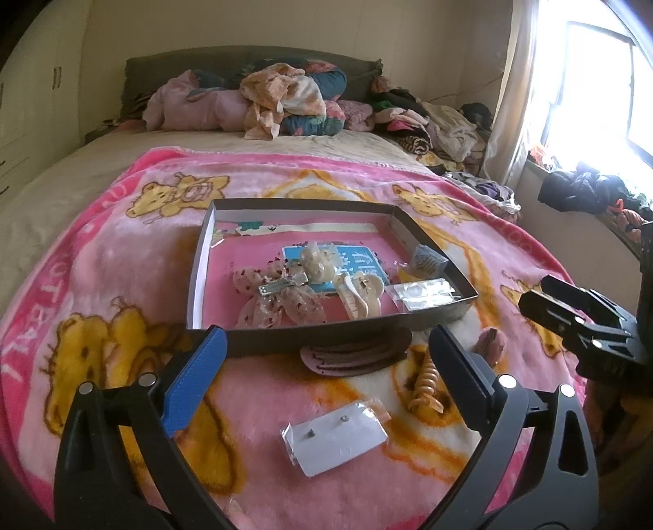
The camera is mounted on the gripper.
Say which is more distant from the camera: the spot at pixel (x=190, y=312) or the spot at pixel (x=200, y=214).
spot at pixel (x=200, y=214)

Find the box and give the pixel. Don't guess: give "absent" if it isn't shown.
(x=327, y=332)

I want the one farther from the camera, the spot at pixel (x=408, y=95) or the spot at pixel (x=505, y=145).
spot at pixel (x=408, y=95)

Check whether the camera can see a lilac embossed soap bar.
nope

